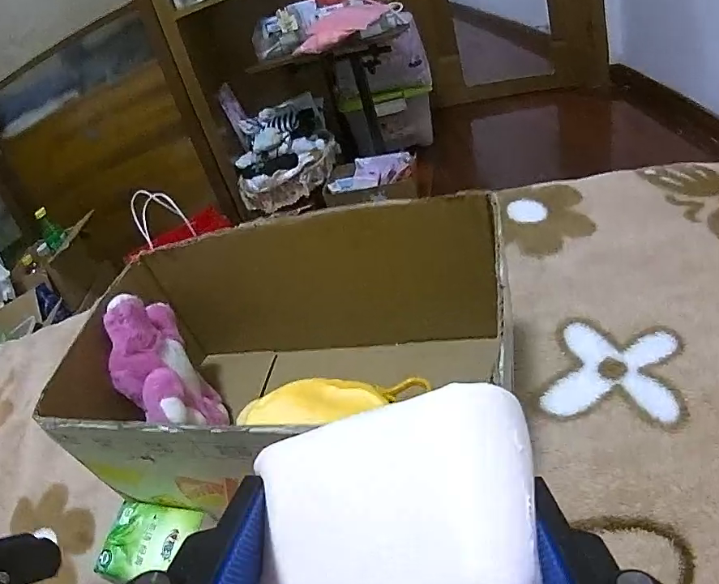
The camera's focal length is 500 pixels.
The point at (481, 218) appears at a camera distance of 25.8 cm.
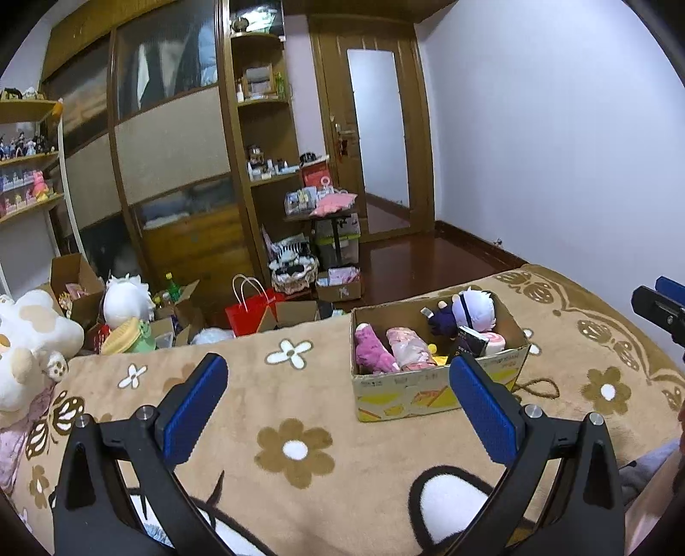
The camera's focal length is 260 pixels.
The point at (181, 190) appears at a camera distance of 114.1 cm.
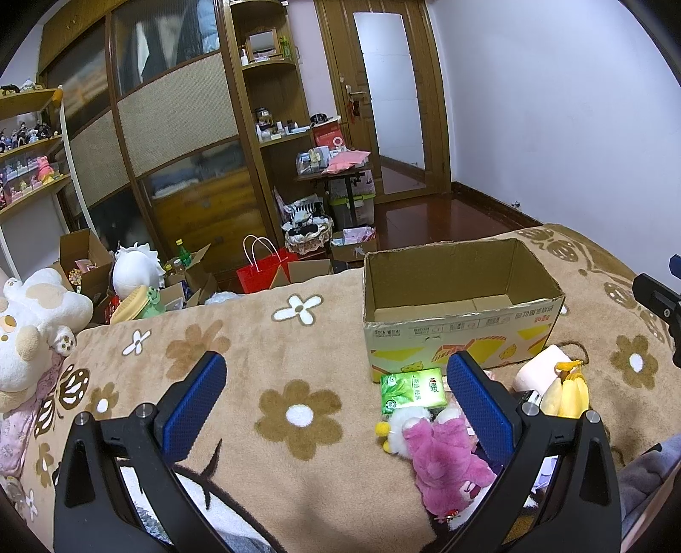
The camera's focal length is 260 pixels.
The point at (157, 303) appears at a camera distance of 73.3 cm.
